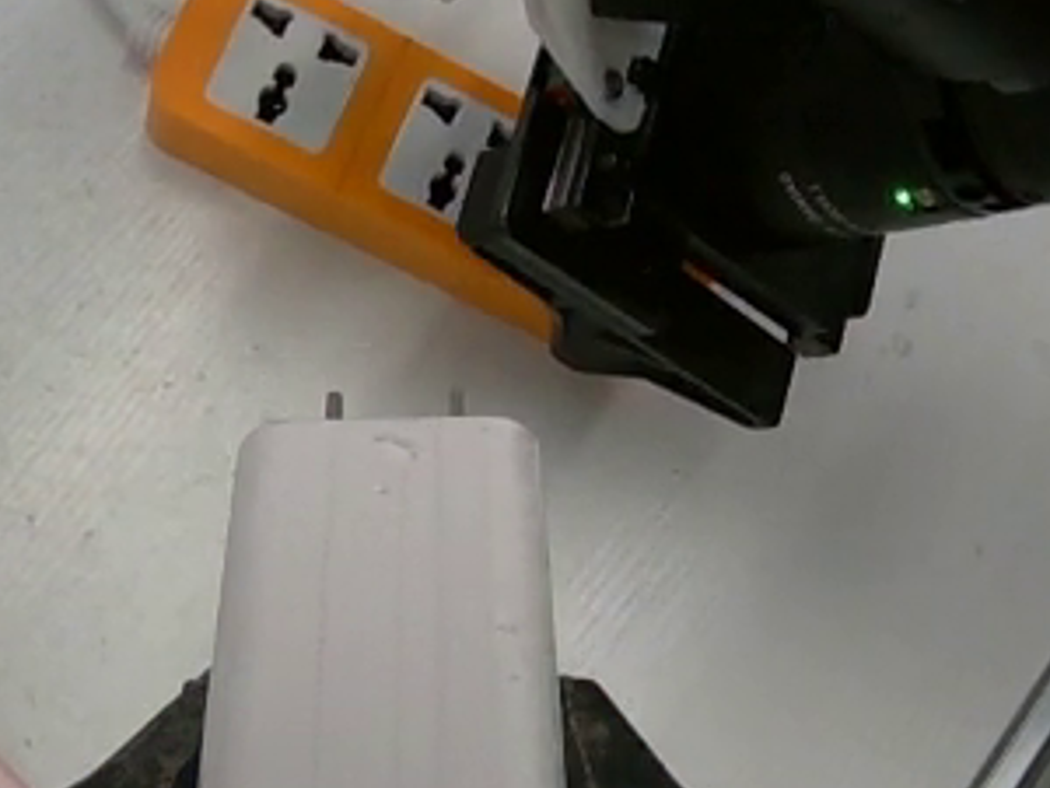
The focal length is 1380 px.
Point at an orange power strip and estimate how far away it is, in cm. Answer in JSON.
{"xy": [285, 92], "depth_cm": 35.8}
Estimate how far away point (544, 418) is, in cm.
40.0
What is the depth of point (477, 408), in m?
0.40
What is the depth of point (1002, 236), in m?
0.44
